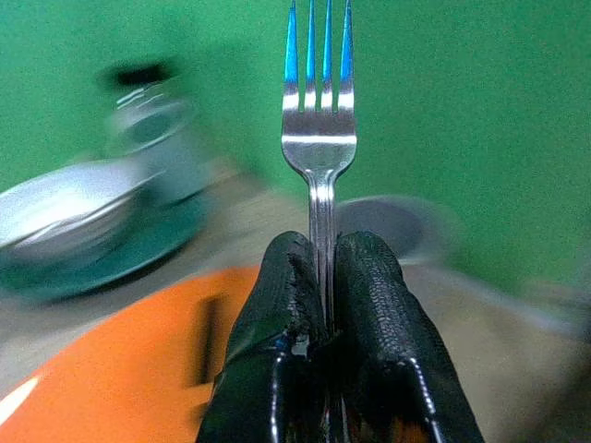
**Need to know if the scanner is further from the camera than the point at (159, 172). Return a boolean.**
No scanner in view, so I can't say.

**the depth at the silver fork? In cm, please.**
Roughly 11.7 cm from the viewpoint.

